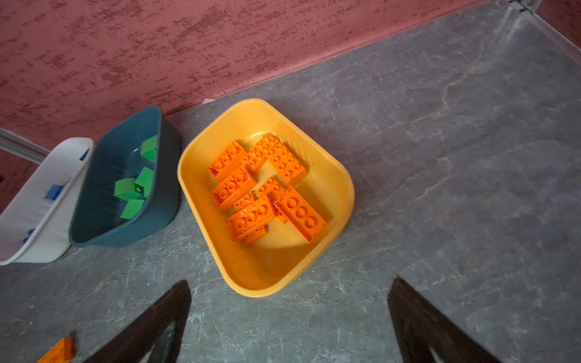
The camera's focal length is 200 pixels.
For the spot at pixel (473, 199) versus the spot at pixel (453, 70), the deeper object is the spot at pixel (453, 70).
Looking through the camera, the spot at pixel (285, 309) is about 9.2 inches away.
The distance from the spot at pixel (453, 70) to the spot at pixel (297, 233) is 12.4 inches.
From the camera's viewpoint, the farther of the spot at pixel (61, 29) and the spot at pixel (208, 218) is the spot at pixel (61, 29).
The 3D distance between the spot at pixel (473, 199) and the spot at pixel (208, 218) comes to 12.0 inches.
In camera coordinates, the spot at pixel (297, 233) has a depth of 10.4 inches.
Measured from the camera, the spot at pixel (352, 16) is 14.6 inches away.
